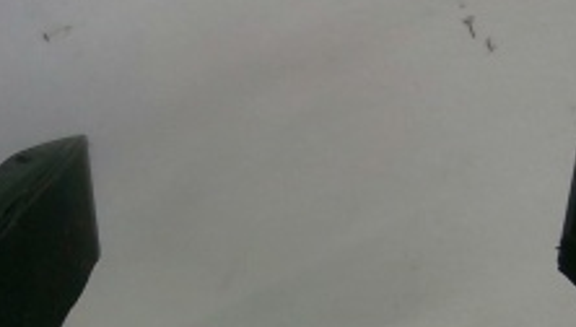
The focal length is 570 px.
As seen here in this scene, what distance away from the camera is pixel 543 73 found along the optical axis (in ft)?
0.656

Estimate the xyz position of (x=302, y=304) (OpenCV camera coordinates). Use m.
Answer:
(0.005, 0.053, 0.218)

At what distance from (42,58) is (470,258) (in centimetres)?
17.1

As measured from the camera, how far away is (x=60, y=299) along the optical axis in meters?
0.084

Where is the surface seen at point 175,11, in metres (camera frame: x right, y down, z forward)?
(-0.038, -0.051, 0.186)

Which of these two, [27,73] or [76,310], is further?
[76,310]

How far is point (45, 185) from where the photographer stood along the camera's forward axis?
0.077m

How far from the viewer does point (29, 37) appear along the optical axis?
7.30 inches

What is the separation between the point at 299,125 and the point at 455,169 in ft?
0.195

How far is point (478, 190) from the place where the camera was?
0.689 feet

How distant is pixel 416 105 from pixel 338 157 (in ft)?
0.108

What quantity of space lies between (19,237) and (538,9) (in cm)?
18.3

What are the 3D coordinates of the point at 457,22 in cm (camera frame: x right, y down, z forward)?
(5.8, -4.9, 19.3)

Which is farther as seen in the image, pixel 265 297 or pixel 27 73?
pixel 265 297

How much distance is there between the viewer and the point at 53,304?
0.267 ft

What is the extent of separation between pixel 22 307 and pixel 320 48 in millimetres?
141

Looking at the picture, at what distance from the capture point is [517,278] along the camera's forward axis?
0.220m

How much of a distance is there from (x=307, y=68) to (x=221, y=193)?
0.178 feet

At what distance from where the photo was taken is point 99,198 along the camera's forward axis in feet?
0.663

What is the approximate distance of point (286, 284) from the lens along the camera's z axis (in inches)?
8.47
